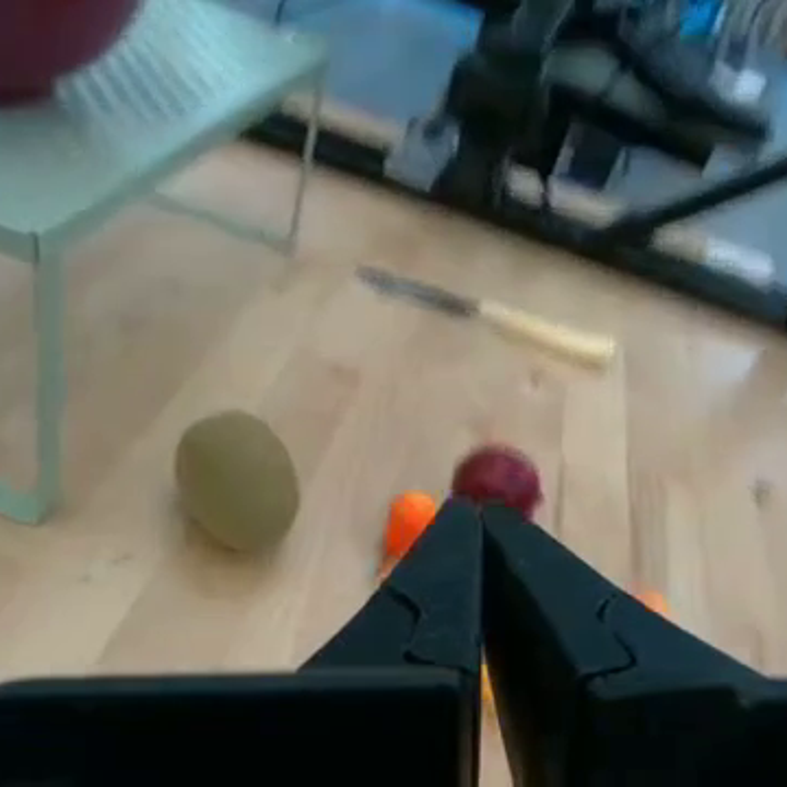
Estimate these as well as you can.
Suppose the robot picks up the kiwi, then the fruit at 495,477. Which way does its hand move between the picks, left or right?

right

Would shoving the kiwi leftward bring it closer to the middle of the picture?

no

